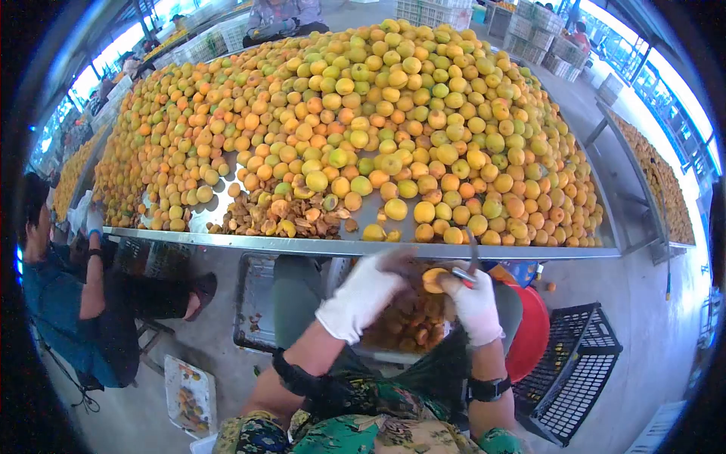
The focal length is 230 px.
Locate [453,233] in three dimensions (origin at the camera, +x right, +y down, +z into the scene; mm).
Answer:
(149, -3, 414)

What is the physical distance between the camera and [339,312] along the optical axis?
0.849 ft

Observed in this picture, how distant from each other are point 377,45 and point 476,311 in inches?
23.91

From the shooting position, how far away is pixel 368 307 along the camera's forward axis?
266 millimetres

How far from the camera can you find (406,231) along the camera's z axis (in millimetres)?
474

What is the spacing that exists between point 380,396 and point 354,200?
371 mm

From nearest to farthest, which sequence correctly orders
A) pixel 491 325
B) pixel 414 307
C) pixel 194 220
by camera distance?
pixel 491 325 < pixel 194 220 < pixel 414 307

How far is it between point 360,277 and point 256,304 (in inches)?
25.89

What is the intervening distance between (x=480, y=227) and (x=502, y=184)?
4.91 inches

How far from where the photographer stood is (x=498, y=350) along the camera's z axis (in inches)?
10.46

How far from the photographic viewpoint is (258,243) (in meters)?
0.39

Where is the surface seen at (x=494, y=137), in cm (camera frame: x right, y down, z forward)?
(28.5, -22.8, 45.9)

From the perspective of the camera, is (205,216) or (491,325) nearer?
(491,325)

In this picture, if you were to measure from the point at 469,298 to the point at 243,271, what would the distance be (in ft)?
2.67

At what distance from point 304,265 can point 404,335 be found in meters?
0.32

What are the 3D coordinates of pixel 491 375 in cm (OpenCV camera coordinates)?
(17.0, 20.1, 25.6)

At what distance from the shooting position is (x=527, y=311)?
62.2 centimetres

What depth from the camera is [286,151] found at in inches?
19.48

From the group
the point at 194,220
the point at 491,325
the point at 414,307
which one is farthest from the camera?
the point at 414,307

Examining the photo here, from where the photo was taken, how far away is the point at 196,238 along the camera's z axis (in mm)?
400

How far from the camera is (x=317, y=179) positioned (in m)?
0.45

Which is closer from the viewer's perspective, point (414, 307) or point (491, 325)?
point (491, 325)
